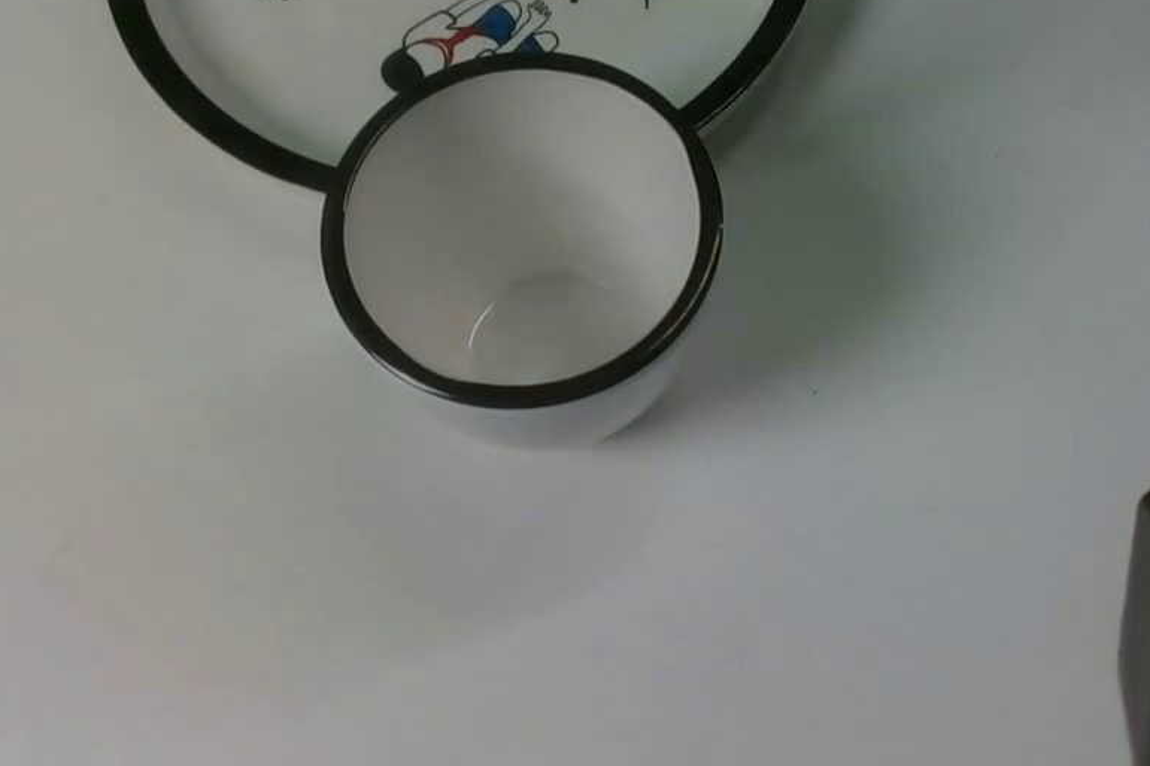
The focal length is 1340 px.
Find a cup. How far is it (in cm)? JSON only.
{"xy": [522, 224], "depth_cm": 31.1}
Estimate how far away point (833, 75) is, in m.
0.37
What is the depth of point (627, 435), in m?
0.32
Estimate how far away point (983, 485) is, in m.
0.32
